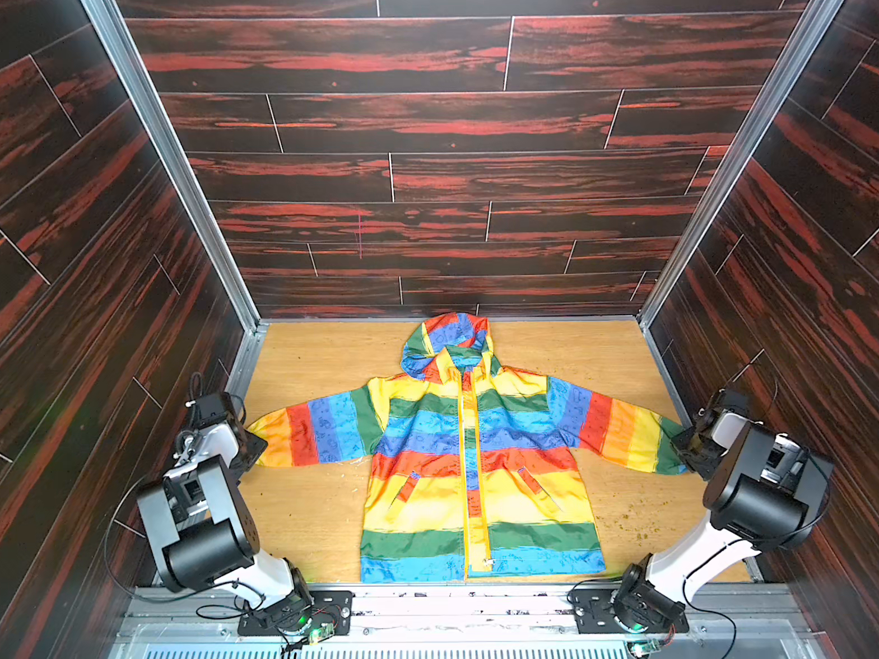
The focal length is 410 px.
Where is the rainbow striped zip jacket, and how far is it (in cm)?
(467, 459), 94.4 cm
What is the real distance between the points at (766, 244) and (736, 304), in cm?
13.7
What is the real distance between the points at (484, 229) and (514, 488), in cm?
61.6
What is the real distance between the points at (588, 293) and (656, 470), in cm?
51.5
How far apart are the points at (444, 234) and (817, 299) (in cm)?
73.4
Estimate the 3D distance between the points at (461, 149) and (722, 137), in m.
0.547
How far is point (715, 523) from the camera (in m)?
0.516
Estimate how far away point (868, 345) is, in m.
0.622
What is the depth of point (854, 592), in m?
0.651
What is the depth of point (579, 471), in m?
0.929
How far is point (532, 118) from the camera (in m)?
0.817
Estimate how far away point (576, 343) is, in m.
1.170
